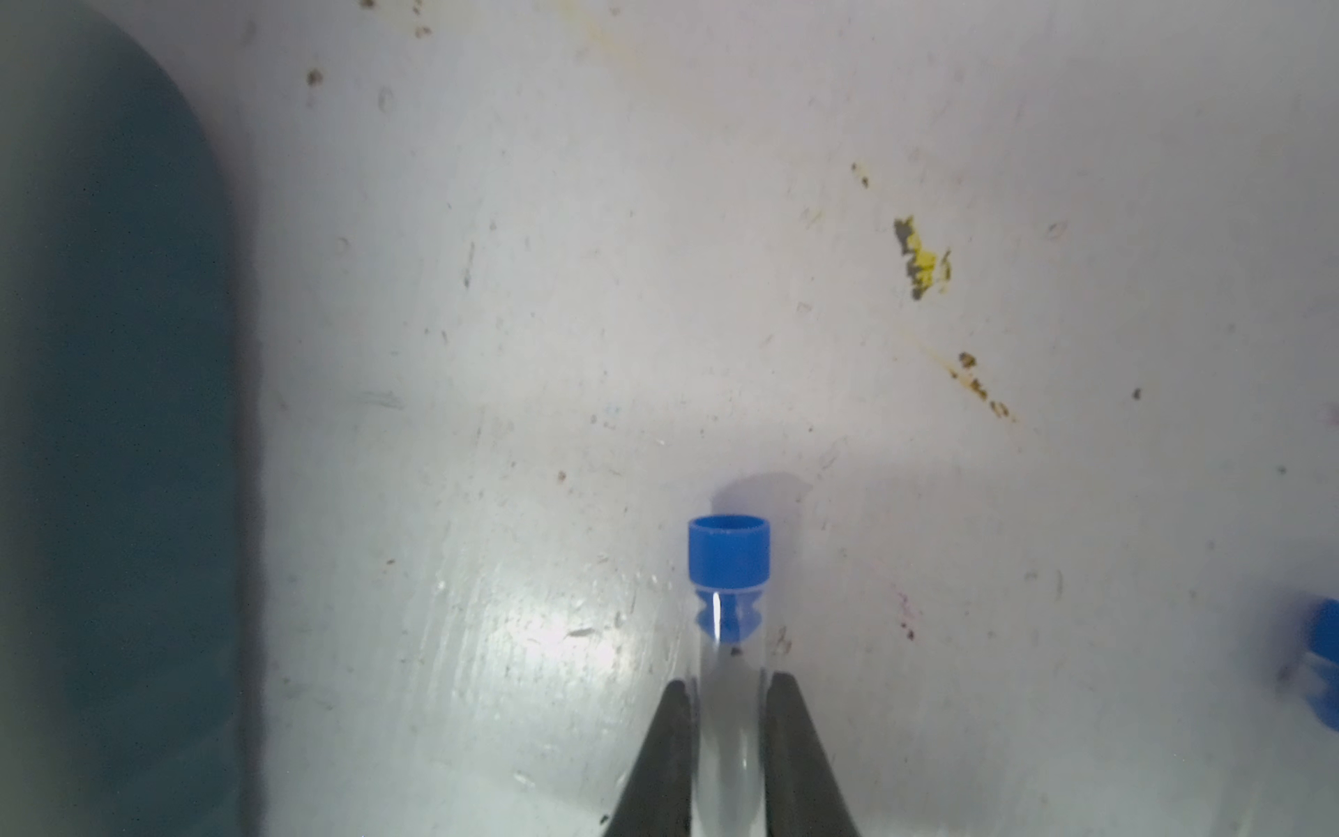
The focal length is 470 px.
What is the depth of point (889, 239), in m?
0.091
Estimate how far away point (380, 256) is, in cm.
10.0
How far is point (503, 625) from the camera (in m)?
0.100
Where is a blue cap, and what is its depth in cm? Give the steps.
Location: (727, 538)
Endpoints: (689, 552), (769, 552)
Span in the image = 769 - 689 = 80 px
Actual span ≈ 1.4 cm
Depth = focal length × actual span / span in the image = 470 × 1.4 / 80 = 8.2 cm
